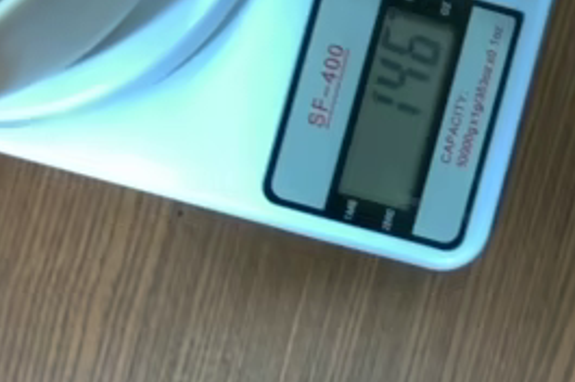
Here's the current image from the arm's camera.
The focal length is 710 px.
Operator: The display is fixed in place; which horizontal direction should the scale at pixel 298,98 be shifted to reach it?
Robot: Right.
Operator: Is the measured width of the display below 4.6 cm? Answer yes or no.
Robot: Yes.
